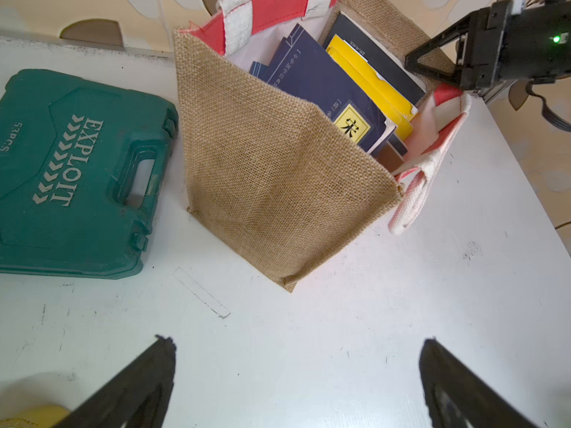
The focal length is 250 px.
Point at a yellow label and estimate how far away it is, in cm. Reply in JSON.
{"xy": [351, 123], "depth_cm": 26.5}
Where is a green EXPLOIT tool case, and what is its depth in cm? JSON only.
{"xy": [39, 215], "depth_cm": 26.7}
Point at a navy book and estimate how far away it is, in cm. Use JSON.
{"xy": [304, 72], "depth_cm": 25.7}
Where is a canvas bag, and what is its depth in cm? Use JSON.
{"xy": [287, 189], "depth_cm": 19.2}
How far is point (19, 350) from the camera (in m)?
0.26
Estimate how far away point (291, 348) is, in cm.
33.0
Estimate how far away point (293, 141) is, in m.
0.16
